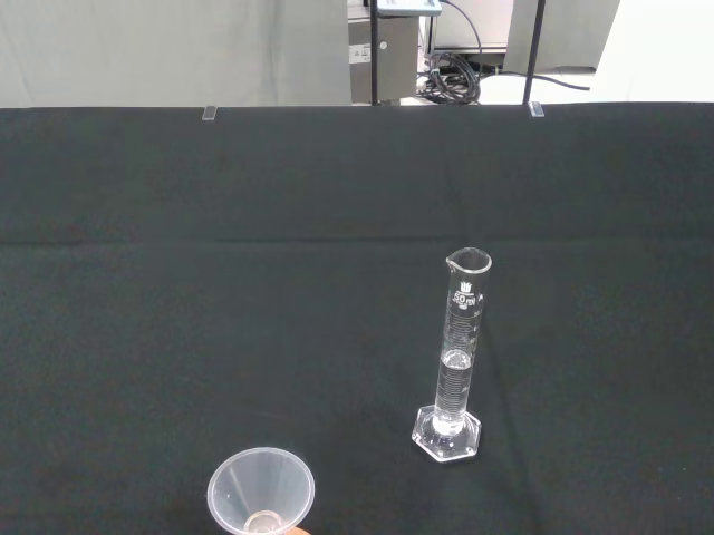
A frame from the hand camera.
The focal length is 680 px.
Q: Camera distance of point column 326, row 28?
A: 1.947 m
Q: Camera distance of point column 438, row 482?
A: 0.561 m
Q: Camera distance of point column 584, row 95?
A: 2.082 m
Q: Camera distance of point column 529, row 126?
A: 1.014 m
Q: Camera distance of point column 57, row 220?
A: 0.823 m
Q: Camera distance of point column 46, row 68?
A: 1.954 m
